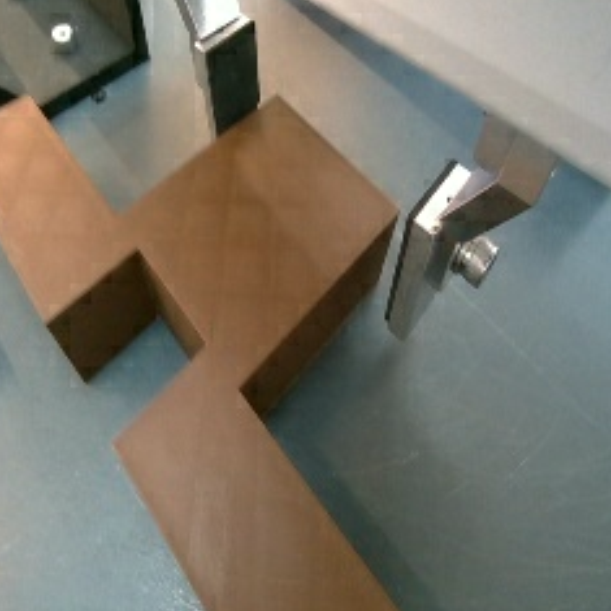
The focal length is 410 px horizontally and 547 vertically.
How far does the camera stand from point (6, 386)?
13.1cm

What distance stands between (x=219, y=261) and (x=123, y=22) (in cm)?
13.2

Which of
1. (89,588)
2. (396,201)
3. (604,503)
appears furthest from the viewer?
(396,201)

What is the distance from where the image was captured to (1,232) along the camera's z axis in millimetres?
119

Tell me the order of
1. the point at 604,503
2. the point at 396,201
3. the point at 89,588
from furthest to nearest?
the point at 396,201 > the point at 604,503 > the point at 89,588

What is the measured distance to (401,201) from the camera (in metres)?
0.18

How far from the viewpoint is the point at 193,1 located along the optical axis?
0.14m

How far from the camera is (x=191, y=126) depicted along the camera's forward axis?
18.7cm

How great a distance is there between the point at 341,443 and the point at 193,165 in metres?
0.09

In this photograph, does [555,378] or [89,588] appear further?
[555,378]

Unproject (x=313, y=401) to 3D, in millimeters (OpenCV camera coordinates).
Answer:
(3, 24, 138)

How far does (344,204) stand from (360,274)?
0.059ft

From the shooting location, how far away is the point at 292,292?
0.12 meters

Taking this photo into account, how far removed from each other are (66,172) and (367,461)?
12.2 centimetres

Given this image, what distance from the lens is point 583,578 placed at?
4.82 inches

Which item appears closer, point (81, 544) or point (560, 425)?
point (81, 544)

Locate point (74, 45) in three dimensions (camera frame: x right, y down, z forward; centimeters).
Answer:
(-11.3, -9.6, 19.2)

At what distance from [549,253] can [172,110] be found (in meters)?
0.18

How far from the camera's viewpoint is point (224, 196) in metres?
0.13

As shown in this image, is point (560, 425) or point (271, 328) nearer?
point (271, 328)

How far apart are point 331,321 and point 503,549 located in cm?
7.4

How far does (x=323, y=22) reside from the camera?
0.753 feet

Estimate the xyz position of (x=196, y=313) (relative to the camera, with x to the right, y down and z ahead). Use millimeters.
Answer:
(-31, 2, 113)
